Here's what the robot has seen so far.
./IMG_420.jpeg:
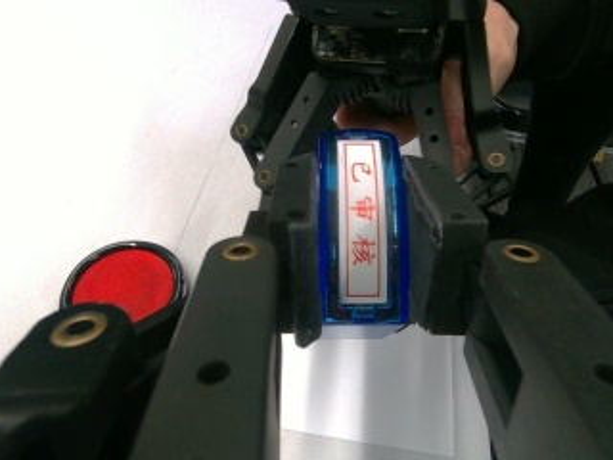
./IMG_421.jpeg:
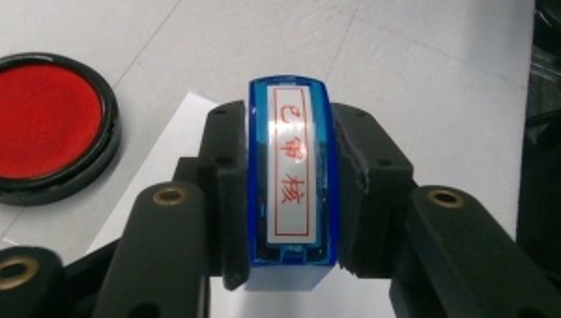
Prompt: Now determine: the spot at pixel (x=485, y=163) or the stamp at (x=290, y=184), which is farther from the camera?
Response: spot at pixel (x=485, y=163)

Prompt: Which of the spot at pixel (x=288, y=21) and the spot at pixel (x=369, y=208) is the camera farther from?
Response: spot at pixel (x=288, y=21)

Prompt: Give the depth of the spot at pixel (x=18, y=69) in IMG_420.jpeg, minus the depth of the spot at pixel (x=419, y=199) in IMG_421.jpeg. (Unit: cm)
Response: 30.5

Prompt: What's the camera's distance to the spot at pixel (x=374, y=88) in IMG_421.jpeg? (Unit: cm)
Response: 21.9

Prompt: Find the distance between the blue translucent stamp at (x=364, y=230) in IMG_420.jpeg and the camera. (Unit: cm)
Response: 10.7

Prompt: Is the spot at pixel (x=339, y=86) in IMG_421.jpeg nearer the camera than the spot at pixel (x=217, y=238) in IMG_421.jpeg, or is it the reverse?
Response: spot at pixel (x=217, y=238) in IMG_421.jpeg

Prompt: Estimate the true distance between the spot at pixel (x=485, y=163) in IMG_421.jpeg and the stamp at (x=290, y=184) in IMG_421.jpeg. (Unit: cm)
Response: 14.9

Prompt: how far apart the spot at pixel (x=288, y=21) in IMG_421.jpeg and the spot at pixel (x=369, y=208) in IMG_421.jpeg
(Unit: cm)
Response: 17.0

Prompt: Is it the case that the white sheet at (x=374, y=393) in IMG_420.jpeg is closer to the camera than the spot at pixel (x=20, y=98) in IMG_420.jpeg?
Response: yes

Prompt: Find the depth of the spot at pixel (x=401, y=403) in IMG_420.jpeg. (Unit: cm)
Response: 22.5

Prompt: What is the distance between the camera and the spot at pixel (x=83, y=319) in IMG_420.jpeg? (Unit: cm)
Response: 6.6

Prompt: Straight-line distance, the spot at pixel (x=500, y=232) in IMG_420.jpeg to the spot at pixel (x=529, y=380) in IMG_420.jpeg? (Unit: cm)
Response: 28.9

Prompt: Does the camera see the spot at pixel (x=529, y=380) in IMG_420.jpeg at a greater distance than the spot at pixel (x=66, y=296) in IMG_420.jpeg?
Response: no

